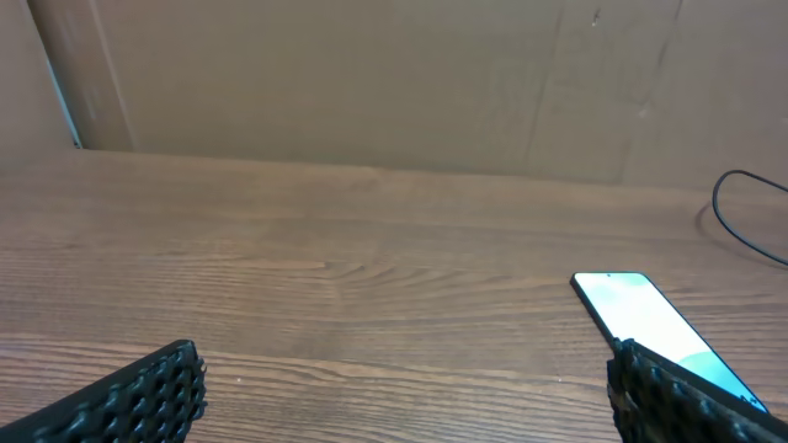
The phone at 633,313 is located 13 in from the end effector's fingertips.
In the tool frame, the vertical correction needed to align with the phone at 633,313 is 6 in down.
